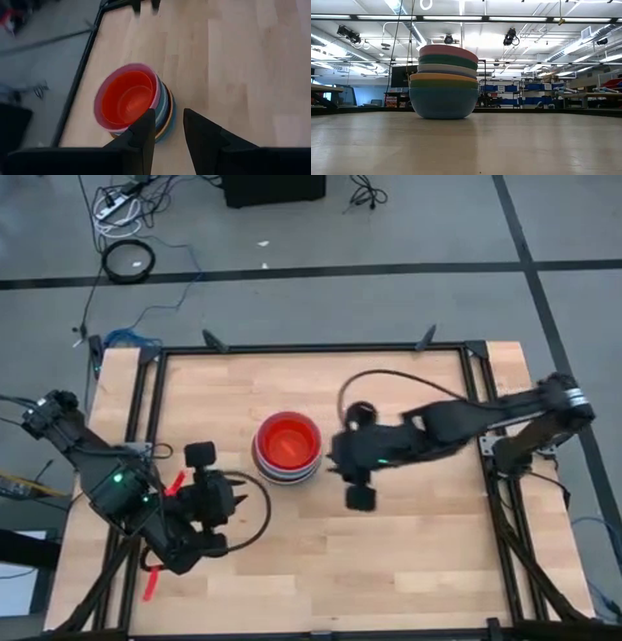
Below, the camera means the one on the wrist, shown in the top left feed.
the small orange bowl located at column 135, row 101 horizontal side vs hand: left
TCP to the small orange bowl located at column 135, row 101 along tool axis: 23cm
